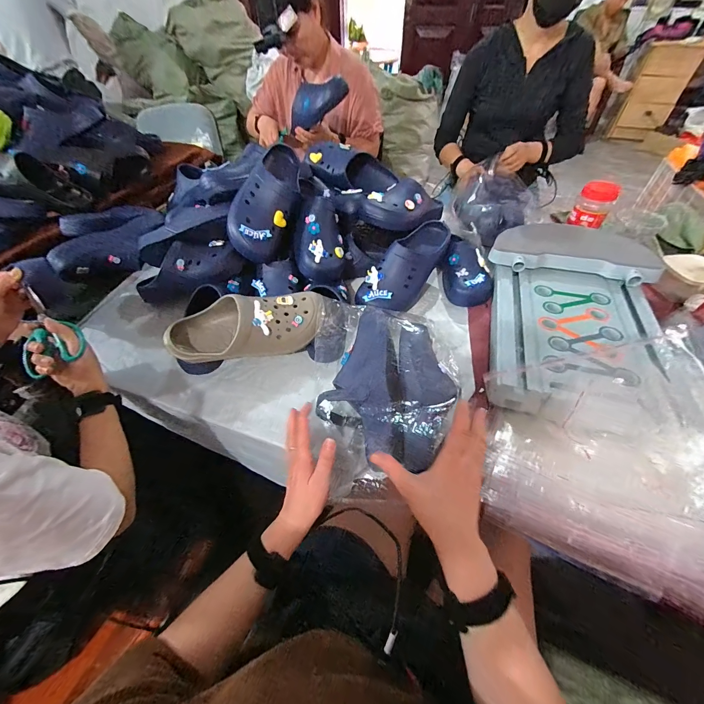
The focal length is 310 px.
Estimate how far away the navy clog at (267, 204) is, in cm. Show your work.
Edge pixels: (285, 145), (244, 258)
Actual size ~ 27.3 cm
Size in the image = sqrt((285 - 244)**2 + (258 - 145)**2) = 120 px
Distance from the camera = focal length * actual size / size in the image = 310 * 27.3 / 120 = 70.5 cm
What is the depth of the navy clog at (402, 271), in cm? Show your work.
Edge pixels: (435, 221), (380, 308)
Actual size ~ 24.2 cm
Size in the image = sqrt((435 - 380)**2 + (308 - 221)**2) = 103 px
Distance from the camera = focal length * actual size / size in the image = 310 * 24.2 / 103 = 72.8 cm
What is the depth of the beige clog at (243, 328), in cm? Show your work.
Edge pixels: (163, 334), (322, 319)
Actual size ~ 29.1 cm
Size in the image = sqrt((322 - 163)**2 + (334 - 319)**2) = 160 px
Distance from the camera = focal length * actual size / size in the image = 310 * 29.1 / 160 = 56.4 cm
